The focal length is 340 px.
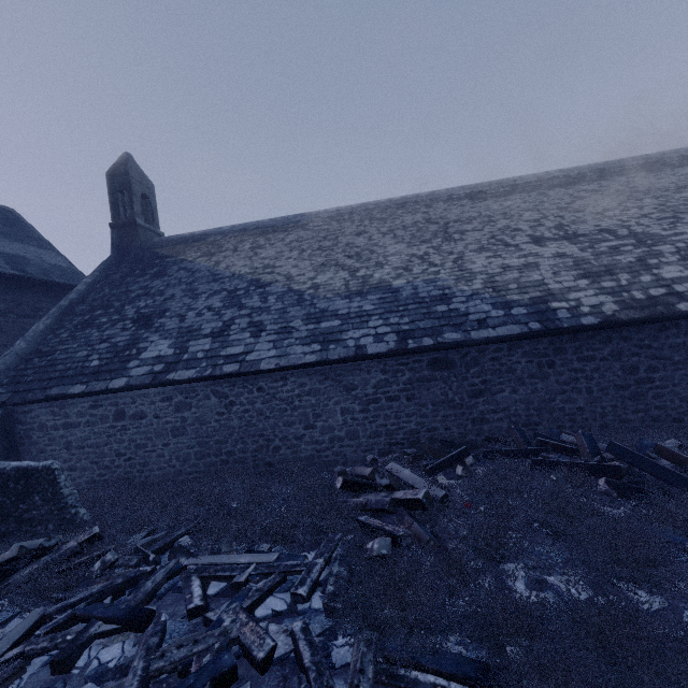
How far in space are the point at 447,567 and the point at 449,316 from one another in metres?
5.88

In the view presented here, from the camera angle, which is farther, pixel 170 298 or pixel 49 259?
pixel 49 259

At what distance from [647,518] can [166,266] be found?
49.7ft

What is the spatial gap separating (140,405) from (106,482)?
6.68ft

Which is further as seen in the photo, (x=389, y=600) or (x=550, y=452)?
(x=550, y=452)

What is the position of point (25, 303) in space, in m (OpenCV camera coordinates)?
(-12.12, -1.53, 13.09)

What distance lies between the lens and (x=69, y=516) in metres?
6.41

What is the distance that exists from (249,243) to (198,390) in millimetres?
7175

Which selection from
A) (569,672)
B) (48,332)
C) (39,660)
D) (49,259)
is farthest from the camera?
(49,259)

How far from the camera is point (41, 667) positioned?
3791mm

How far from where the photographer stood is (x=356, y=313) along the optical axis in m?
9.38

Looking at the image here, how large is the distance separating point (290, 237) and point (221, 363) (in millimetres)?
6850

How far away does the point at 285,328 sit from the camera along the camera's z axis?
9.42 m

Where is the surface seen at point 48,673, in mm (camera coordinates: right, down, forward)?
(-3175, 3545, 3701)

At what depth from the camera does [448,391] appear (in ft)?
26.9

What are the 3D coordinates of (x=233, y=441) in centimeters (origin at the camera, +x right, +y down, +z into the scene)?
(-280, 247, 873)

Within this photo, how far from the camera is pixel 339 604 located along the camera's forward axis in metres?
3.79

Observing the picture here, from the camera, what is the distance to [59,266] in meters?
15.5

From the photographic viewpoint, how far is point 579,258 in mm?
9500

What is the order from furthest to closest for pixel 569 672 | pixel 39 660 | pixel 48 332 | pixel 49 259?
1. pixel 49 259
2. pixel 48 332
3. pixel 39 660
4. pixel 569 672

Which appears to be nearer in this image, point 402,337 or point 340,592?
point 340,592

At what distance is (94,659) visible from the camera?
377 cm

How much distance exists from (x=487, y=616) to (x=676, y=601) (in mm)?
1961
